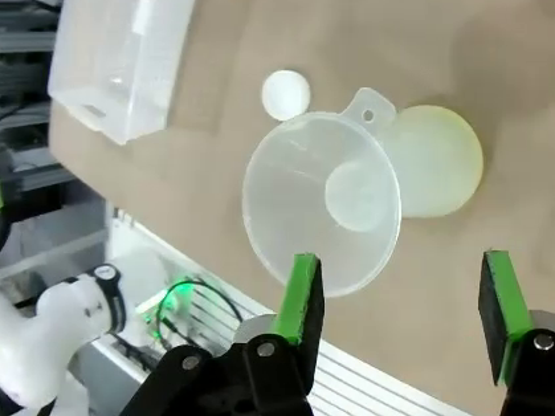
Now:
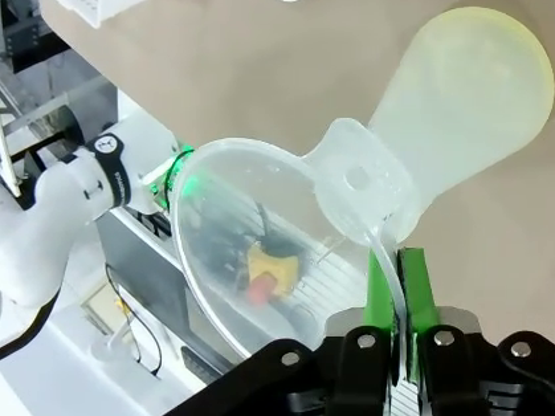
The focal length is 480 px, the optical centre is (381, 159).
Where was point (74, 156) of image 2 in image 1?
[76, 279]
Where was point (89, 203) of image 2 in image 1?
[89, 320]
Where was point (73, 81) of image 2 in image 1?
[44, 246]
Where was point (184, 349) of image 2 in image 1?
out of view
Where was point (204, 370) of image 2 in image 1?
out of view
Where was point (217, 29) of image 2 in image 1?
[223, 151]
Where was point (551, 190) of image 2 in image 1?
[494, 238]
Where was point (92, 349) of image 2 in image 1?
out of view
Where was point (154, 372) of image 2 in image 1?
out of view
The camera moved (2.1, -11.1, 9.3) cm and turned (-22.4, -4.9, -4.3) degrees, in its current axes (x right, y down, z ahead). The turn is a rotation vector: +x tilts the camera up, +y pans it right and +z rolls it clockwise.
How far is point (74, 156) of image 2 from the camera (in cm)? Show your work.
In image 1: (76, 279)
Lens distortion: too large to triangulate
Depth by eye ≈ 64.1 cm
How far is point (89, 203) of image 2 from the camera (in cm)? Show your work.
In image 1: (89, 320)
Lens distortion: too large to triangulate
Depth by eye ≈ 63.1 cm
